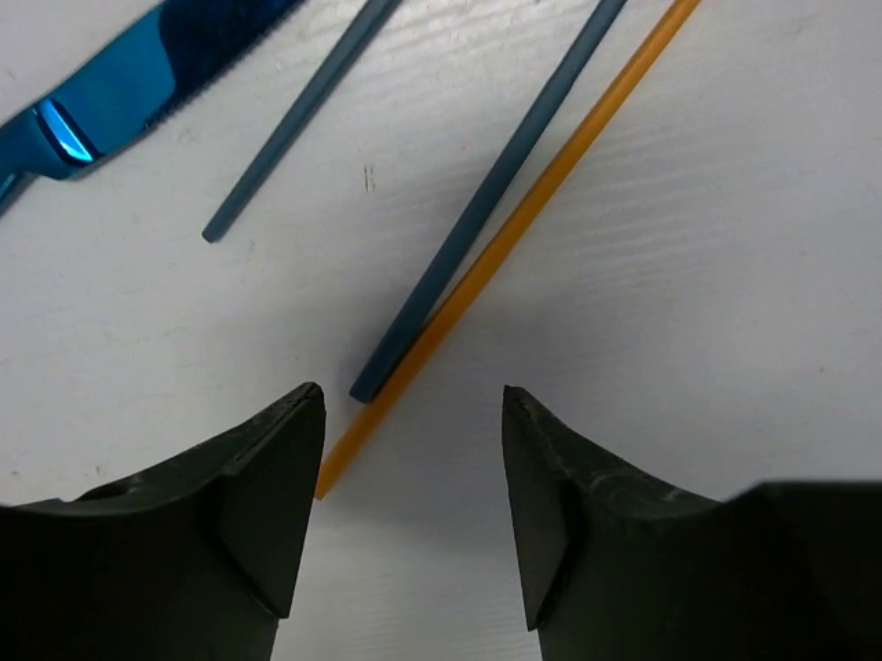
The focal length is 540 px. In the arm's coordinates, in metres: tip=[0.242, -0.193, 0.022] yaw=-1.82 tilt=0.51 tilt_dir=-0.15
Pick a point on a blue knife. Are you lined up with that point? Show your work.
Blue knife: pixel (182, 42)
Spot straight below the gripper: (415, 374)
Gap right in the picture ≈ -0.057 m
Gap up in the picture ≈ 0.090 m
Picture right, in the arm's axes = (cos(yaw), sin(yaw)) = (cos(-1.82), sin(-1.82)) = (-0.247, -0.969)
Picture up, in the arm's axes = (-sin(yaw), cos(yaw)) = (0.969, -0.247)
Move = gap right · picture right + gap up · picture up = -0.057 · (-0.247, -0.969) + 0.090 · (0.969, -0.247) = (0.101, 0.033) m
Target = tip + move = (0.242, -0.193) + (0.101, 0.033) = (0.343, -0.160) m
Distance to move = √(0.101² + 0.033²) = 0.106 m
Lined up (within 0.02 m)? 0.106 ≥ 0.02, so no
